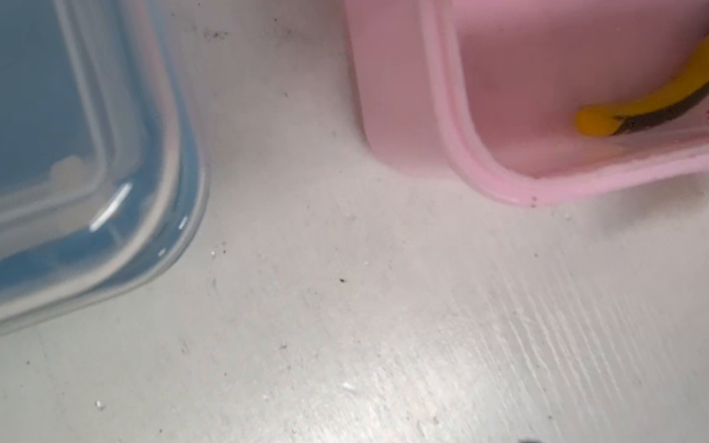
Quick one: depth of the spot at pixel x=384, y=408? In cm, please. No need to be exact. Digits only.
22
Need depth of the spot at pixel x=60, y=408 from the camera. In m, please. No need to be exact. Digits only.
0.17
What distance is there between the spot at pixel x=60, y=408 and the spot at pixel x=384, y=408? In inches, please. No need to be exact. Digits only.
4
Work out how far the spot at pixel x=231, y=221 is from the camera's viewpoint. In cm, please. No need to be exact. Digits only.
19
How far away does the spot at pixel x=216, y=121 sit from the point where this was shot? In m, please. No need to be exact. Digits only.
0.19
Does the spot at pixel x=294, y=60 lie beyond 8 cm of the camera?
yes
